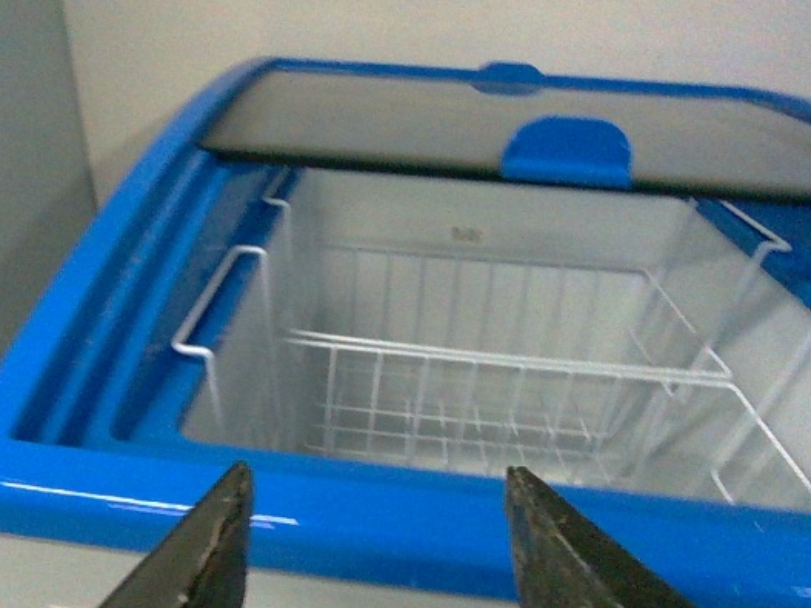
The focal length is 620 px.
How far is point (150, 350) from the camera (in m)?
0.304
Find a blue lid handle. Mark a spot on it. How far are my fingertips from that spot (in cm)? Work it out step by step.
Where the fingertips would meet: pixel (378, 486), depth ≈ 10.2 cm
Blue lid handle: pixel (579, 151), depth ≈ 38.3 cm
Forward = object depth - fingertip depth = 38.3 - 10.2 = 28.1 cm
Right of the fingertips ≈ 15.1 cm
Down from the fingertips ≈ -15.0 cm
Total distance = √(forward² + right² + down²) = √(28.1² + 15.1² + (-15.0)²) = 35.3 cm
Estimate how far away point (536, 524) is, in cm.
8.8
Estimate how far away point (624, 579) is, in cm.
7.3
